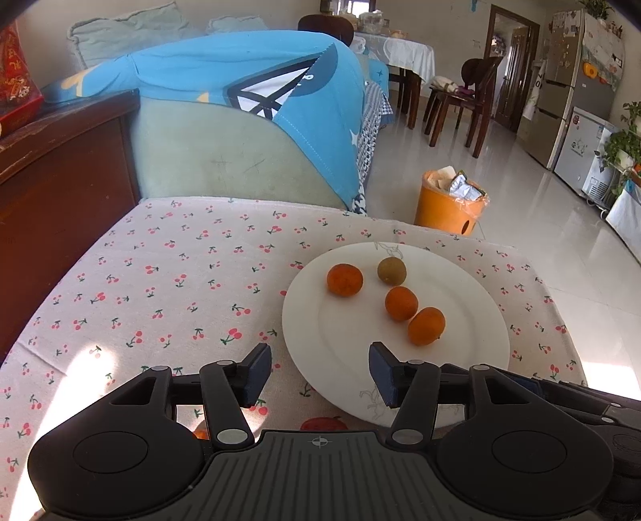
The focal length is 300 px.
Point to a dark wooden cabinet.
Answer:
(60, 168)

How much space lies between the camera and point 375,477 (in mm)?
48

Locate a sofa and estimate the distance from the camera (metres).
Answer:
(224,160), 0.352 metres

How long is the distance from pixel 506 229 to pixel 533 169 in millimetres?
1590

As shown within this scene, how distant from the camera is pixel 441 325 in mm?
224

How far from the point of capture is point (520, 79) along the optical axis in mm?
2986

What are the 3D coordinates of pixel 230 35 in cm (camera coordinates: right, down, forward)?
(-10.9, -28.5, 25.5)

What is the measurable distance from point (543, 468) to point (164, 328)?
10.43 inches

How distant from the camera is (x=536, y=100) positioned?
220.9 cm

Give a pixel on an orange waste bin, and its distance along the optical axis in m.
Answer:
(449, 209), 0.706 m

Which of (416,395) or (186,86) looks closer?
(416,395)

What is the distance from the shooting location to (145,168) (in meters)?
0.37

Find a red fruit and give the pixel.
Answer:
(323,423)

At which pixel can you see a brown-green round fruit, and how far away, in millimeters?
(392, 271), 281 millimeters

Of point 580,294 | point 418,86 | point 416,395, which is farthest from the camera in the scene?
point 418,86

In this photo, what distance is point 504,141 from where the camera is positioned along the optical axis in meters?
2.70

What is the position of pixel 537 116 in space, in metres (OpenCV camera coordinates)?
(2.274, -1.715, 2.217)

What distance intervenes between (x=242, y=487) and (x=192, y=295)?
0.795ft

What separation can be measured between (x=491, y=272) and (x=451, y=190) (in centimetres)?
46.5

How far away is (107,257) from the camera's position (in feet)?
0.94

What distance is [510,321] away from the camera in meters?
0.27

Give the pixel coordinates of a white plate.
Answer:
[461,361]

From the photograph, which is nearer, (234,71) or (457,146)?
(234,71)
